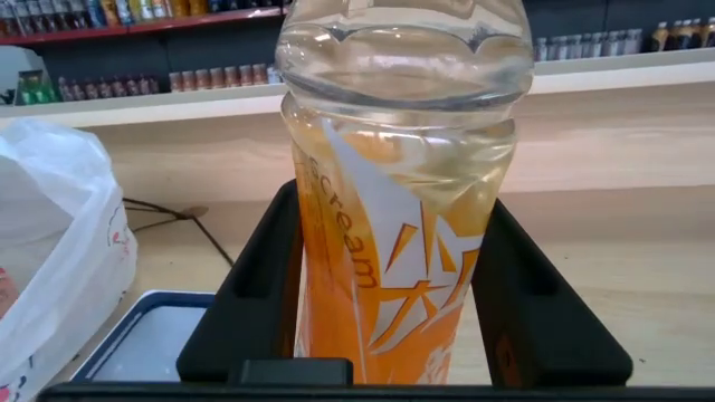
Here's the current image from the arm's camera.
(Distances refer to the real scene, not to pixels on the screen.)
Query: what is distance between the point at (x=617, y=113) and the point at (x=110, y=343)
Result: Roughly 57.0 cm.
Query: How much is the distance from the point at (x=621, y=159) to the point at (x=604, y=309)?
Result: Roughly 25.9 cm.
Query: 50 cm: is the point at (x=63, y=188) farther than that from the camera?
Result: No.
Query: In this picture, how far from the camera is the point at (x=604, y=309)?
Result: Roughly 31.8 cm.
Query: Tell me if the point at (x=617, y=113) is nearer to the camera than 20 cm.
Result: No.
Query: Compute the depth of the point at (x=674, y=19) in camera coordinates.
Result: Roughly 163.6 cm.
Query: How far does the point at (x=678, y=147) lie from the point of view of this shot?
Result: Roughly 46.2 cm.
